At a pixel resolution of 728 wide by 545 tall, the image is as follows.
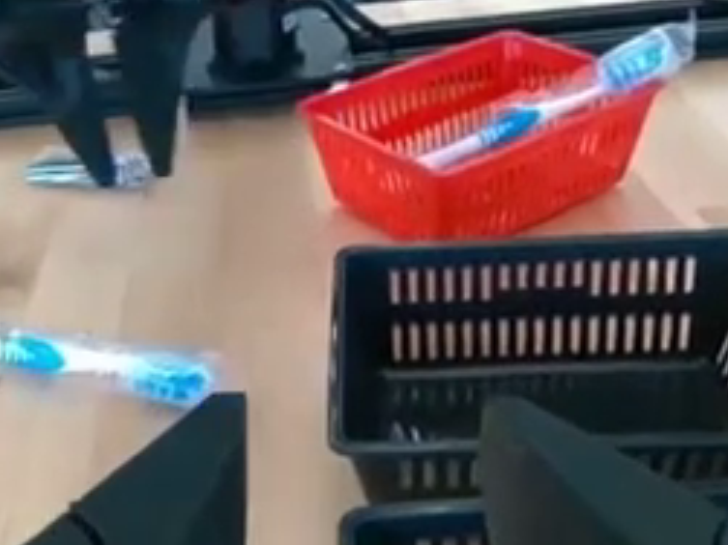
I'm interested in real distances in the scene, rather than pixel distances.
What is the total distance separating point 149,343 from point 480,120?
0.810ft

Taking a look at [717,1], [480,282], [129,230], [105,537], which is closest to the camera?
[105,537]

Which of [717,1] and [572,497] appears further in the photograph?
[717,1]

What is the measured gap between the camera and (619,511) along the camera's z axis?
7.8cm

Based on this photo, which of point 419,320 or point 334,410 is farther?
point 419,320

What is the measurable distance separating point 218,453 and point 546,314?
0.975 feet

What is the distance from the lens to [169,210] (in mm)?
506

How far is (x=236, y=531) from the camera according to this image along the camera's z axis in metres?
0.090

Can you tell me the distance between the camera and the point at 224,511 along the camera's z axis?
0.083 metres

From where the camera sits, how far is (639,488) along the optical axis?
0.082 meters

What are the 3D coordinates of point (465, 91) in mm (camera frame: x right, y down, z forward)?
(57, -103, 544)

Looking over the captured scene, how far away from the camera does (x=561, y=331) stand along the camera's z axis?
37.4 centimetres

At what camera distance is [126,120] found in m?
0.603

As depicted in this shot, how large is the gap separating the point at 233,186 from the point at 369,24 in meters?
0.197

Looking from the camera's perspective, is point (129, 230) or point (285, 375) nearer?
point (285, 375)

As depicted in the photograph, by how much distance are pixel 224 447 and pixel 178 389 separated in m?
0.293

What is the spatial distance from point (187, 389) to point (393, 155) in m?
0.145

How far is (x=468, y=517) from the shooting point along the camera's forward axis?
0.828 feet

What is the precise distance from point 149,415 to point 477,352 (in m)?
0.132

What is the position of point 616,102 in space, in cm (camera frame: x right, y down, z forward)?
(12.1, -8.2, 46.5)

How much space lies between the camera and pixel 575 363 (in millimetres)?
377

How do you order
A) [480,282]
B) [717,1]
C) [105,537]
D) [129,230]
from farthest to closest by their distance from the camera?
[717,1], [129,230], [480,282], [105,537]

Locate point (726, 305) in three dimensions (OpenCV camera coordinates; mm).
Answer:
(135, 13, 365)
